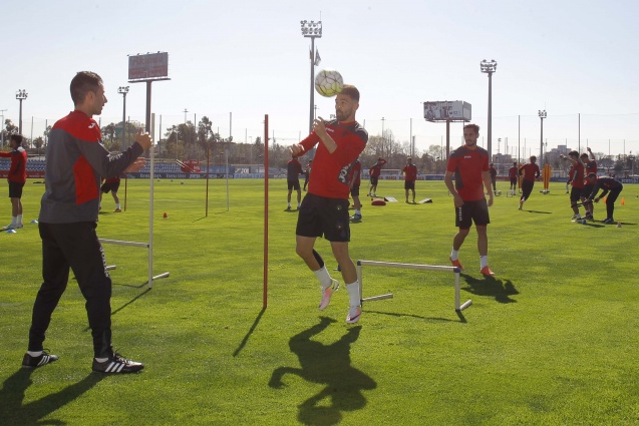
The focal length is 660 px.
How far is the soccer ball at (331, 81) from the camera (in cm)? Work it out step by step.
Edge pixels: (314, 83), (344, 83)
Real span ~ 29.7 cm
Span in pixels = 344 - 314 = 30 px
Distance = focal length * real span / span in pixels = 660 * 29.7 / 30 = 653.4 cm
